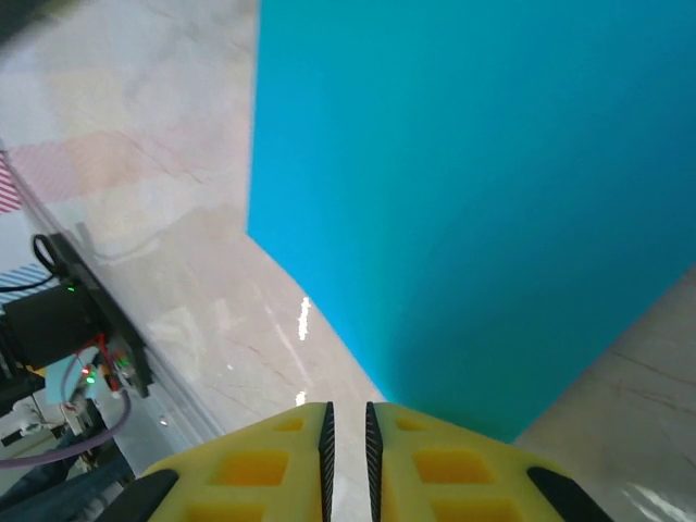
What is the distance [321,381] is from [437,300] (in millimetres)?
63

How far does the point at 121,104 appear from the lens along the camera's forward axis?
0.581ft

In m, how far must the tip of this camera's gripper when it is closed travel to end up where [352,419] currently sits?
0.04

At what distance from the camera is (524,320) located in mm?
75

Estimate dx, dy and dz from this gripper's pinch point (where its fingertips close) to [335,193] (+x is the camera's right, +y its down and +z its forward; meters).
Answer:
(-0.003, -0.051, 0.006)

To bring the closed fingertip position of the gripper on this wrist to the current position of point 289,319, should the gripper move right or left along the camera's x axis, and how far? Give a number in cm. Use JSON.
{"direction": "left", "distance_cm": 1.9}

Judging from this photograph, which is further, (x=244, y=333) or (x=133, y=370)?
(x=133, y=370)

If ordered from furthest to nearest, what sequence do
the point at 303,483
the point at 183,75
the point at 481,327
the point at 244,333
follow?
the point at 244,333, the point at 183,75, the point at 481,327, the point at 303,483

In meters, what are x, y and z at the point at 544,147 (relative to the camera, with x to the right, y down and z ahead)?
(0.029, -0.017, 0.062)

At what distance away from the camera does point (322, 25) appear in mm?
84

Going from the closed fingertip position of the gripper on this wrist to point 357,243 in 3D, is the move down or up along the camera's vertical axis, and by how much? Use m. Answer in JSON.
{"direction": "up", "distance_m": 0.040}

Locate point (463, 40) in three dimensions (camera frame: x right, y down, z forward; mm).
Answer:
(18, -34, 65)

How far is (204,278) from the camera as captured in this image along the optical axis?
0.587ft

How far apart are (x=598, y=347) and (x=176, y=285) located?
0.623 ft

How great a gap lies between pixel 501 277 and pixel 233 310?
0.12 meters

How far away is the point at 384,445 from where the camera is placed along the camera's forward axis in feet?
0.23

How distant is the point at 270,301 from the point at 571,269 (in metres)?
0.10

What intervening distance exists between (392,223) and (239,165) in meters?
0.06

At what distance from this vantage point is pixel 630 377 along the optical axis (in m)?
0.07

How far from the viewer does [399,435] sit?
0.07 m

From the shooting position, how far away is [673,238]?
0.178 feet

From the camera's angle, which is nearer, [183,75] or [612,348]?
[612,348]

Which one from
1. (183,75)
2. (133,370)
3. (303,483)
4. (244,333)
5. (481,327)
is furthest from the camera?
(133,370)

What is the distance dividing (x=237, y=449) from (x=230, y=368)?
5.22 inches

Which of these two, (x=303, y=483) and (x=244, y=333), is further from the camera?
(x=244, y=333)

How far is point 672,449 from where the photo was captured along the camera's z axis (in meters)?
0.06

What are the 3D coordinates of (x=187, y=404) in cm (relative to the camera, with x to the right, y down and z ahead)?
(-10.4, 9.5, 28.5)
